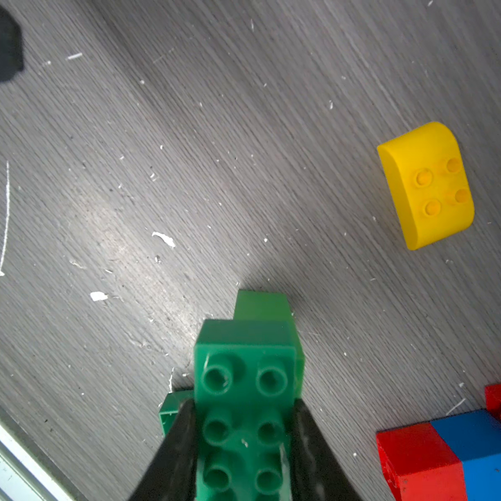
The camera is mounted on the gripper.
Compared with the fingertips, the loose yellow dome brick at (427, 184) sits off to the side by nine centimetres right.
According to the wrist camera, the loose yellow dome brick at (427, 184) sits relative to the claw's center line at five centimetres up.
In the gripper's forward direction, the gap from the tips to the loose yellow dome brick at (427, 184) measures nine centimetres.
